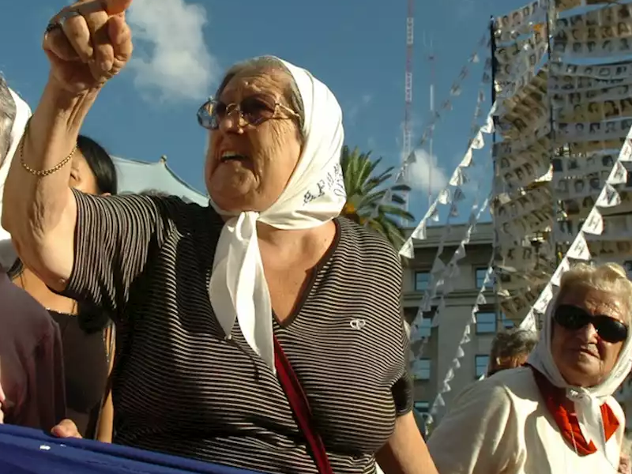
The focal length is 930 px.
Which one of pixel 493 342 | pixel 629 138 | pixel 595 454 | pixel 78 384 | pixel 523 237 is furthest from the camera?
pixel 523 237

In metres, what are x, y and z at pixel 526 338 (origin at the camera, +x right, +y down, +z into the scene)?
(1.15, 0.55, 5.11)

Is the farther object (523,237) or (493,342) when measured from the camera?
(523,237)

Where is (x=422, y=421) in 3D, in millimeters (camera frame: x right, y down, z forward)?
(1315, 2281, 11628)

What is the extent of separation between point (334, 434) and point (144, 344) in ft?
1.45

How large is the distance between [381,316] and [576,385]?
1197mm

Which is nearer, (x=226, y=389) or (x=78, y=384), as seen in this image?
(x=226, y=389)

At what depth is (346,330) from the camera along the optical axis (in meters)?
2.09

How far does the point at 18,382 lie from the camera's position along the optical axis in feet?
7.07

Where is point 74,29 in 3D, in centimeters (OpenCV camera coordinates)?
(-42, -36, 158)

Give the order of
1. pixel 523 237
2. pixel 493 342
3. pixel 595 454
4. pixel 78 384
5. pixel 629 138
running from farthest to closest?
pixel 523 237
pixel 629 138
pixel 493 342
pixel 595 454
pixel 78 384

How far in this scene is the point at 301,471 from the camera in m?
1.93

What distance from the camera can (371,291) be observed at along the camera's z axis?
2.23 meters

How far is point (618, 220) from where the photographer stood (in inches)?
681

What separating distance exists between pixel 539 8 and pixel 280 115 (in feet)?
61.4

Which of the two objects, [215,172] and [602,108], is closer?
[215,172]

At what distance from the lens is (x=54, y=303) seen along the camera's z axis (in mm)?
2880

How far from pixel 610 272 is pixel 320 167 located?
5.02 ft

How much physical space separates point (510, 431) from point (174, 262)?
4.39 ft

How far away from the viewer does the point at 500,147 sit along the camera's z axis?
21091mm

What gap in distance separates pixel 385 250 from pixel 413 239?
498 inches

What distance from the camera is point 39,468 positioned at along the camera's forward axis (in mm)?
1625

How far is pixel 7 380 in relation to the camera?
213cm
